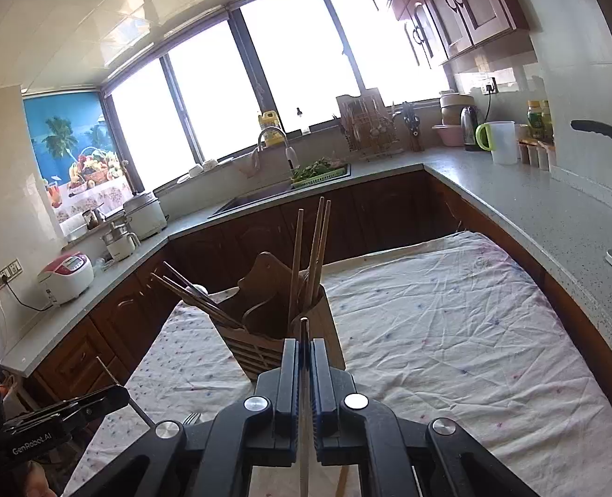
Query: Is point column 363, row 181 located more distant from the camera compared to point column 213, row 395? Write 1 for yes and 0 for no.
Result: 1
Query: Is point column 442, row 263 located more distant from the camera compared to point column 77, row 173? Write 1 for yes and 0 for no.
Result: 0
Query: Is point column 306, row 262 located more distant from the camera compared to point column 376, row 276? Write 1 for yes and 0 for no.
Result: 1
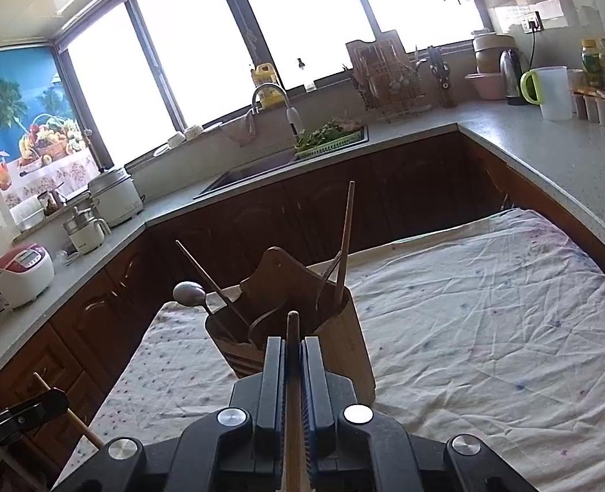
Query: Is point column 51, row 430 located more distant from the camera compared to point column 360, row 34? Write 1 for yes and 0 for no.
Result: 0
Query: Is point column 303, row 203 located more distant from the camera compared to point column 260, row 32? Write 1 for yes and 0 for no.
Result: 0
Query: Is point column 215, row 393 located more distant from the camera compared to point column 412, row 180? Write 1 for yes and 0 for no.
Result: 0
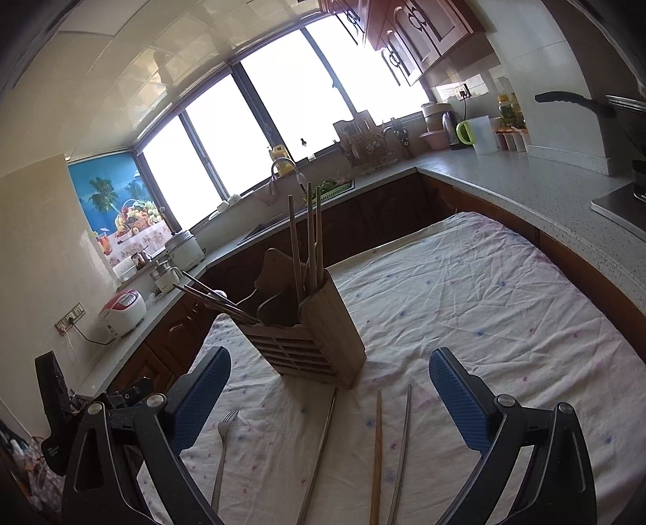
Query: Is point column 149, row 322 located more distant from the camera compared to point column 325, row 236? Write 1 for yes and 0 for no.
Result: 0
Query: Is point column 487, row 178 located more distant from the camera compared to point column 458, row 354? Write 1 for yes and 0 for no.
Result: 1
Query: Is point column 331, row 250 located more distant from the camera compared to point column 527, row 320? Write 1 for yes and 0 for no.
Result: 1
